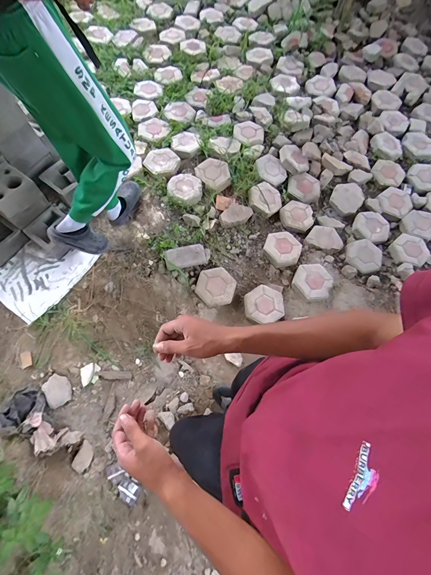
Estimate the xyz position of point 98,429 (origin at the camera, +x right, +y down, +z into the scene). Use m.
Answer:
(-0.517, 0.626, 1.248)

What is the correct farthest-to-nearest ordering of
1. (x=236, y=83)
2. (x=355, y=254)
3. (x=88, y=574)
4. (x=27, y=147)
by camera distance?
(x=236, y=83) → (x=355, y=254) → (x=27, y=147) → (x=88, y=574)

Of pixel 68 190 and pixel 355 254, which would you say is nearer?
pixel 68 190

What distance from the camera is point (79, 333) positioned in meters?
1.334

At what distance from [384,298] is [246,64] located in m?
1.897

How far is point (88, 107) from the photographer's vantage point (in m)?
0.848

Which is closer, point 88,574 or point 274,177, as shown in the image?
point 88,574

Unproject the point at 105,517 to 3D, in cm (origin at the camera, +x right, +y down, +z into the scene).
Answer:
(-44.6, 93.8, 115.2)

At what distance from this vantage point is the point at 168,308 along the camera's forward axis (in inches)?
57.66

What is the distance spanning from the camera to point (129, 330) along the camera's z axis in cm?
140.3

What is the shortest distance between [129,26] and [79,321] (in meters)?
2.171

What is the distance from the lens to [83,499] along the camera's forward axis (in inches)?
44.84

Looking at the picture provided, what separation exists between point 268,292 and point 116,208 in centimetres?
90.6

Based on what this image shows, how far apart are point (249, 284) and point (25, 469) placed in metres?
1.276

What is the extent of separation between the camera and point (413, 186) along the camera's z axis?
1928 mm

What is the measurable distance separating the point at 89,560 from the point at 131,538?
158 millimetres

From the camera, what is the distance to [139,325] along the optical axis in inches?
55.92

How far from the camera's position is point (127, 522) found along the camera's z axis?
3.846 ft

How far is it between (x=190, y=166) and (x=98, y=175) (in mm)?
741

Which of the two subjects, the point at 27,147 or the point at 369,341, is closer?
the point at 369,341

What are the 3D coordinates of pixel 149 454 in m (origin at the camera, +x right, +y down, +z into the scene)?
(-0.094, 0.237, 0.404)

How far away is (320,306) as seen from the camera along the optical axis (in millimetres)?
1516

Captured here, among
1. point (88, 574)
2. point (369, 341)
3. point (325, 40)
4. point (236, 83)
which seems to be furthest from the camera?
point (325, 40)
